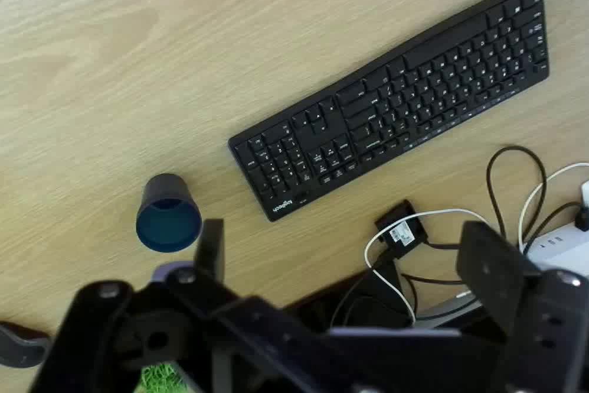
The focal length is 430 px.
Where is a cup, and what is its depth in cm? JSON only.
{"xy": [169, 213], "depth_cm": 51.8}
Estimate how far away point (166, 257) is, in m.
0.62
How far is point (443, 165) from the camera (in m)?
0.67
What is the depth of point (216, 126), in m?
0.55
